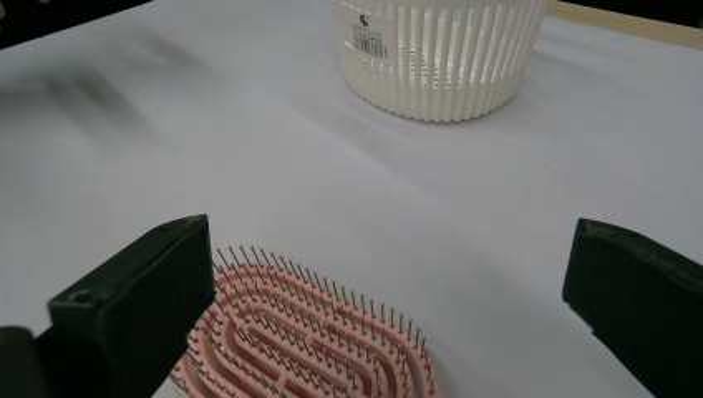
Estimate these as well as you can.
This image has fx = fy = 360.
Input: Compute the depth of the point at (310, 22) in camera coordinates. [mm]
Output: 408 mm
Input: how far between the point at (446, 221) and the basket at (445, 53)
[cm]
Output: 10.2 cm
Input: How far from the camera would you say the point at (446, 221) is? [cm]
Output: 20.6 cm
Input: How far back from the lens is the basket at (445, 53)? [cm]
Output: 22.0 cm
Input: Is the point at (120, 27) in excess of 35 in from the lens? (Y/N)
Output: N
